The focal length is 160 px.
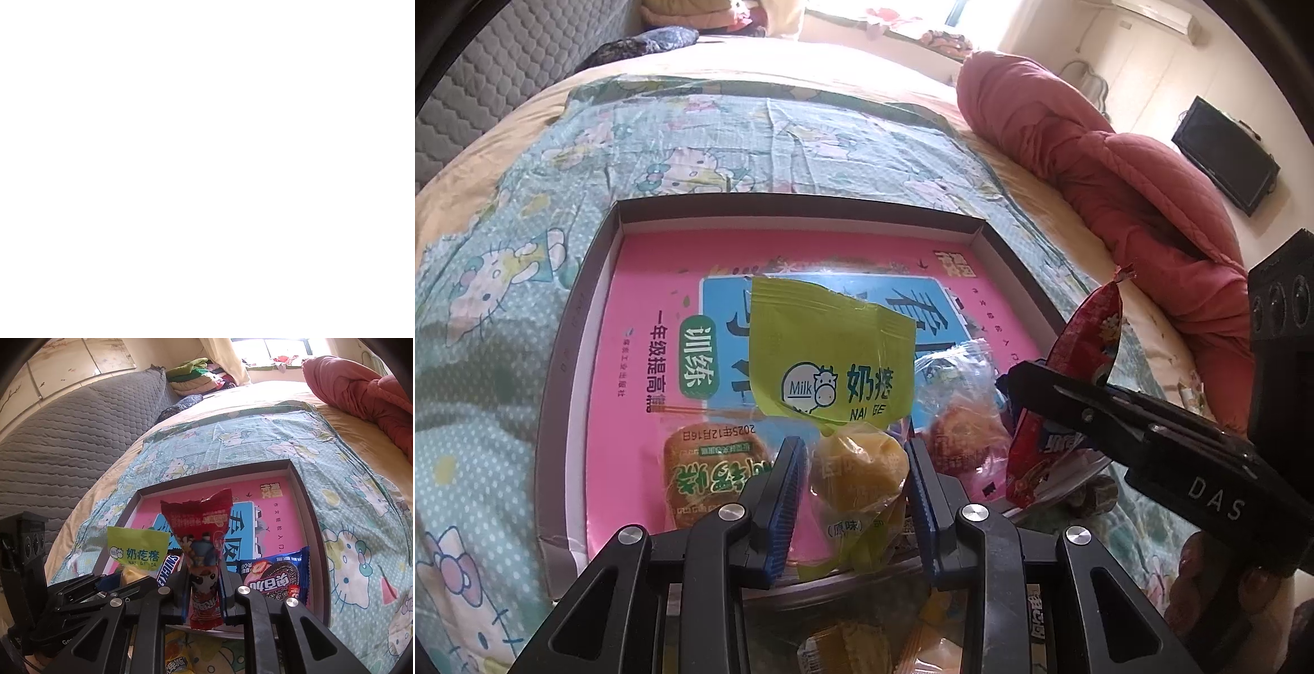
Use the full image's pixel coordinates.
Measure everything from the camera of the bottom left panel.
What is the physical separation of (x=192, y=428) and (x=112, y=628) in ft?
2.075

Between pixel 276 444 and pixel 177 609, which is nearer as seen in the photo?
pixel 177 609

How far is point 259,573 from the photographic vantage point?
0.124m

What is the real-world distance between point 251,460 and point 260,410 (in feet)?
1.106

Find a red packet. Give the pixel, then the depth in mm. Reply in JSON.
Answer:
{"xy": [204, 545], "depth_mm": 85}

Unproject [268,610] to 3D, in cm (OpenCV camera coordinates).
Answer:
(3.1, 4.4, 6.4)

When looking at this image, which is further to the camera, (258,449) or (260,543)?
(258,449)

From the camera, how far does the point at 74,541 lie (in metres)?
0.346

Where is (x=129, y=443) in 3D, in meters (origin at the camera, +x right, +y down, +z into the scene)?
(-0.453, -0.458, 0.808)

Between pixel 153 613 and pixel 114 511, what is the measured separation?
0.357 m

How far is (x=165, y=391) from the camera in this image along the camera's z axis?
1124 millimetres

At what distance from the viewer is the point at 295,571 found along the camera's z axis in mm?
113

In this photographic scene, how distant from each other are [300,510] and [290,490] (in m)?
0.044

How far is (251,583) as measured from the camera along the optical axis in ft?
0.394

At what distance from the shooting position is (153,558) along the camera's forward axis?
0.523ft

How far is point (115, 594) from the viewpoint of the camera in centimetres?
11.2

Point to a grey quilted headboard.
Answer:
(65, 428)

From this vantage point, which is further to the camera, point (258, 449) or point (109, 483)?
point (109, 483)

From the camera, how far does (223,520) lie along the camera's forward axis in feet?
0.273

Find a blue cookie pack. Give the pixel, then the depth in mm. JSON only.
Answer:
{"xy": [276, 571], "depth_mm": 120}
